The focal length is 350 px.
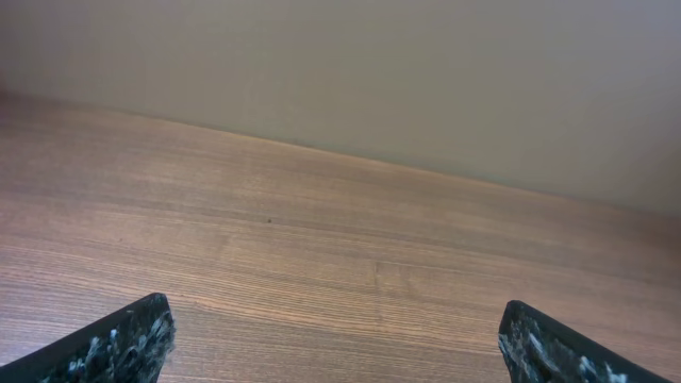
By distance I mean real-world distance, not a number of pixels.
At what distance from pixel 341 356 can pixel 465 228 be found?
291 mm

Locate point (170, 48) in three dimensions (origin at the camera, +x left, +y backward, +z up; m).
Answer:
(0.275, -0.552, 0.232)

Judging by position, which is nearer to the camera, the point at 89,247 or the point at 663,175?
the point at 89,247

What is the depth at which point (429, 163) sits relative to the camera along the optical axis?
0.656m

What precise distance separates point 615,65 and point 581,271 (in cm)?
35.7

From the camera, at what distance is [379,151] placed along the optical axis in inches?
25.37

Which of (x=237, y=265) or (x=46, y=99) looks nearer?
(x=237, y=265)

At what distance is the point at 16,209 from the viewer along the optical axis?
0.344m

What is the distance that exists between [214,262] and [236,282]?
0.117 ft

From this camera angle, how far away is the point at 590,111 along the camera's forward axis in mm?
602

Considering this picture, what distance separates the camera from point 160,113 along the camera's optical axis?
1.990 ft

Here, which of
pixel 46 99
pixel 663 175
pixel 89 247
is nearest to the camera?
pixel 89 247

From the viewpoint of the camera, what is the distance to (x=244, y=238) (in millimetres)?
377

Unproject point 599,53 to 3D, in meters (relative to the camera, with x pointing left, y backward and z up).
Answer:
(-0.419, -0.553, 0.225)

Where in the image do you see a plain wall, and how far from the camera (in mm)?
(427, 73), 571 mm

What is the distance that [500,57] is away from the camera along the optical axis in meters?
0.558

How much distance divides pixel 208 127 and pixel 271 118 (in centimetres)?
11.5

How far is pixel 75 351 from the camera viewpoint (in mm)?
62
